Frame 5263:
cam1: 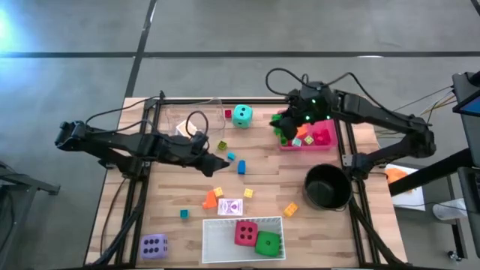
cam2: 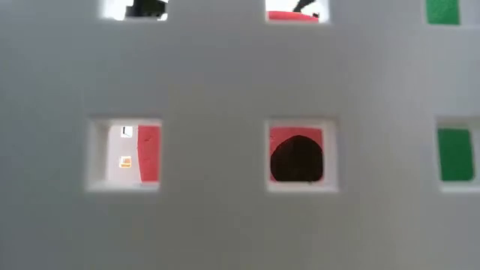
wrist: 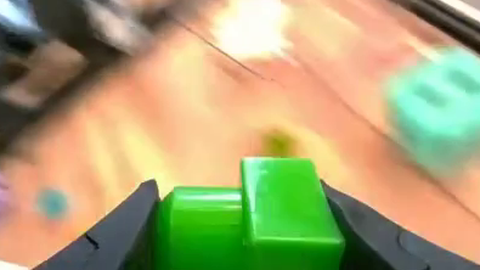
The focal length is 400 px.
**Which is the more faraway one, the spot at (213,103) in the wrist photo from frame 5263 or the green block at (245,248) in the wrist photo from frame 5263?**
spot at (213,103) in the wrist photo from frame 5263

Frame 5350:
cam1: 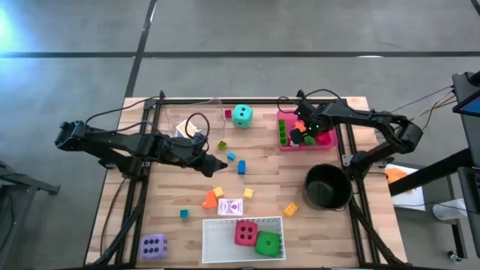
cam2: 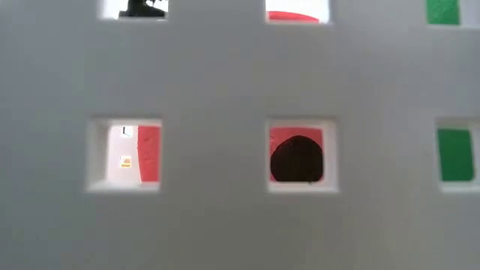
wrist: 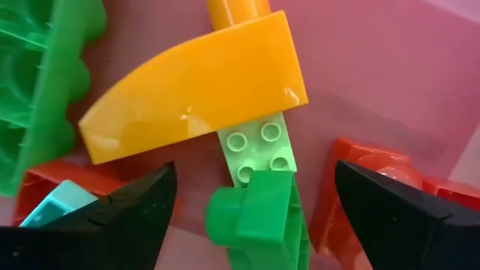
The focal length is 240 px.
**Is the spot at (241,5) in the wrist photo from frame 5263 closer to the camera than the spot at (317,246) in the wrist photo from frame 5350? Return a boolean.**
false

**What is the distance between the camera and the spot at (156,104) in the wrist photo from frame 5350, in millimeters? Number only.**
99

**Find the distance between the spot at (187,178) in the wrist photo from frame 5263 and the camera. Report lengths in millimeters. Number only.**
497

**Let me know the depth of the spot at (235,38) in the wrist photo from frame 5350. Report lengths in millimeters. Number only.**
95

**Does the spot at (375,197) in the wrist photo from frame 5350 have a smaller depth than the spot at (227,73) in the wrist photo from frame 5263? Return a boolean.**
true

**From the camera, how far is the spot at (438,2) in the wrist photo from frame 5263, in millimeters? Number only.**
479

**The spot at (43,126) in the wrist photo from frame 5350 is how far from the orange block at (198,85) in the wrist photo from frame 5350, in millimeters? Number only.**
67

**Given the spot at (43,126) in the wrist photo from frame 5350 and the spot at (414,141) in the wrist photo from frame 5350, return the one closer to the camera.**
spot at (43,126) in the wrist photo from frame 5350

